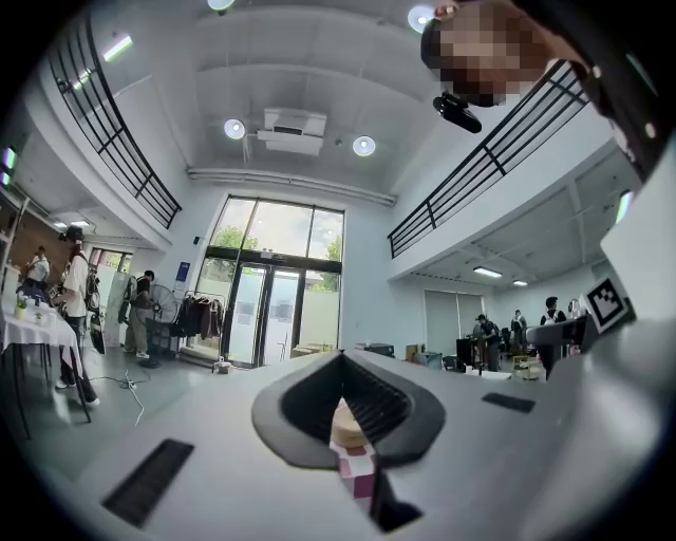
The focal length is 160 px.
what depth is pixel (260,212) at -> ~406 centimetres
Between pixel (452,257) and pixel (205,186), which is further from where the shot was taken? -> pixel (205,186)
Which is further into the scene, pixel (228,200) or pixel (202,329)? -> pixel (228,200)
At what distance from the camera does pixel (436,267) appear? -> ~360 centimetres
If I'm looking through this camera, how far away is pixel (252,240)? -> ~376 centimetres
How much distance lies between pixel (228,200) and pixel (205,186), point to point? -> ~89 centimetres
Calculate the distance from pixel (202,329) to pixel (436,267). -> ~530 centimetres
